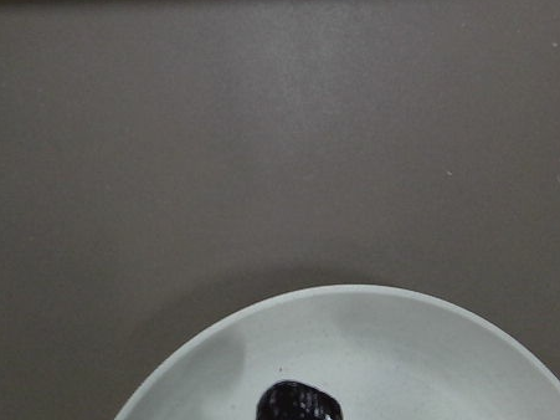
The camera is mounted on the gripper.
Prompt: Tell me the distance between the camera and the surface at (452, 394).
A) 64 centimetres B) 23 centimetres C) 38 centimetres D) 107 centimetres
Response: B)

Prompt: Tell me the distance from the viewpoint to the surface at (37, 403).
A) 12 centimetres B) 36 centimetres C) 63 centimetres D) 21 centimetres
Response: D)

Prompt: The surface at (363, 128) farther than the surface at (121, 369) by?
A) 2 centimetres B) 9 centimetres C) 4 centimetres
Response: C)

Prompt: how about the surface at (87, 342), is it farther than 54 centimetres from the camera
A) No B) Yes
Response: A)

